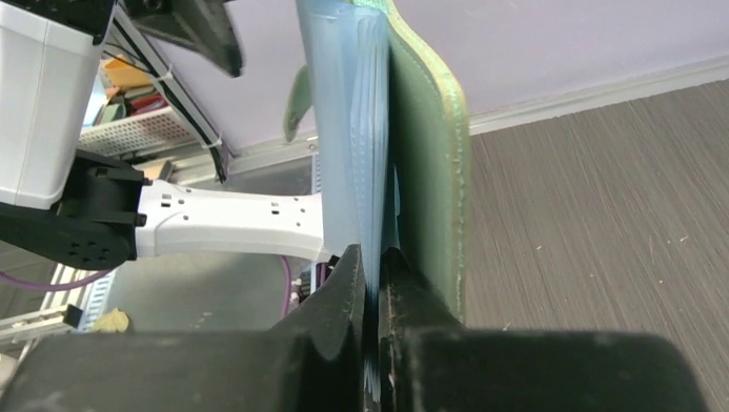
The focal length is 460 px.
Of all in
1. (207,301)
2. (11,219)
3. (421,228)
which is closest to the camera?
(421,228)

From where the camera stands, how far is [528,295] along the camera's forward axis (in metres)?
0.54

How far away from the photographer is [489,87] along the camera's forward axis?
0.76 m

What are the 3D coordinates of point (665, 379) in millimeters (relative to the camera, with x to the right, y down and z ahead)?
(22, 12, 32)

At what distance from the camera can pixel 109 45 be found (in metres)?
0.63

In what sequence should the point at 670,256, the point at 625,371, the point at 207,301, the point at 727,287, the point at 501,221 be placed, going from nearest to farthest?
the point at 625,371, the point at 727,287, the point at 670,256, the point at 501,221, the point at 207,301

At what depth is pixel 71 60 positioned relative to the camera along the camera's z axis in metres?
0.29

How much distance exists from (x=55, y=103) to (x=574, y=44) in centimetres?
68.6

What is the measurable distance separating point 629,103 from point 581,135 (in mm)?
94

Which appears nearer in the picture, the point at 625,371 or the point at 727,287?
the point at 625,371

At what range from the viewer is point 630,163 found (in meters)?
0.60

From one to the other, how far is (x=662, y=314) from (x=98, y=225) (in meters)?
0.57

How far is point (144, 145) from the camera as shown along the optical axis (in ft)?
2.93

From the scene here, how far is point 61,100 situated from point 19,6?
0.221ft

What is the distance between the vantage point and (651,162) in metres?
0.60

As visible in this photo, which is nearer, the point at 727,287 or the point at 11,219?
the point at 11,219

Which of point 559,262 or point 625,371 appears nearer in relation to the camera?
point 625,371

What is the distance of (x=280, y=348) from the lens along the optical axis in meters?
0.04

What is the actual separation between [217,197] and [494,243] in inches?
13.78

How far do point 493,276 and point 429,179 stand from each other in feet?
1.65

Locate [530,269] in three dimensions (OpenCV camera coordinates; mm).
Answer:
(207, 79, 559)

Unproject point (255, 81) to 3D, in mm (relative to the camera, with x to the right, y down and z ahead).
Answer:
(-172, -198, 725)

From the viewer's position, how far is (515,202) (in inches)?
24.42
